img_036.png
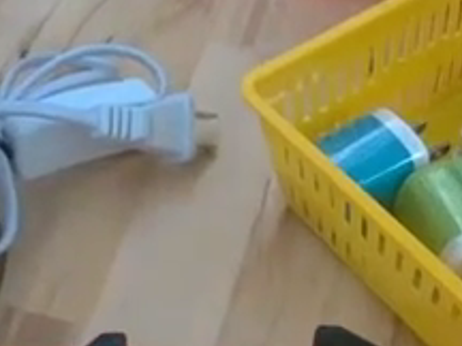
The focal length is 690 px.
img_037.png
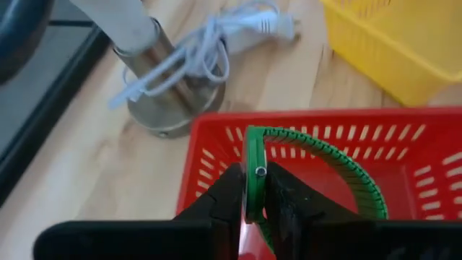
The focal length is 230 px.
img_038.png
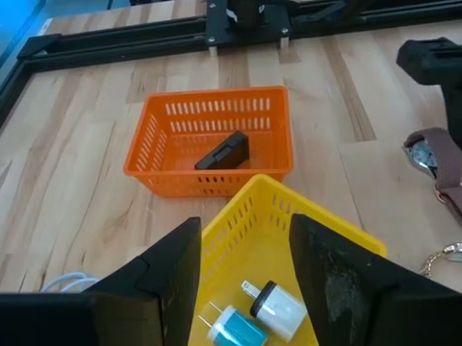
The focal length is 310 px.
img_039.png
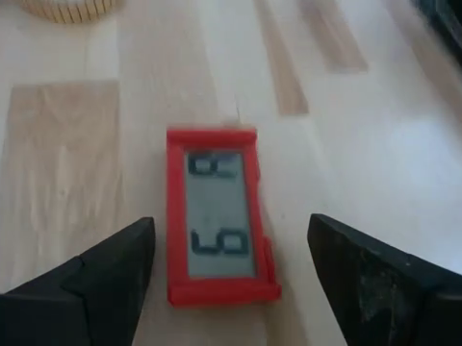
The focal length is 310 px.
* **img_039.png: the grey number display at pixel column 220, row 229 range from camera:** 10.7cm
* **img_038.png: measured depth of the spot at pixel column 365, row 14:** 46.4cm
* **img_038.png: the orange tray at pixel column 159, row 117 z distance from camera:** 35.5cm
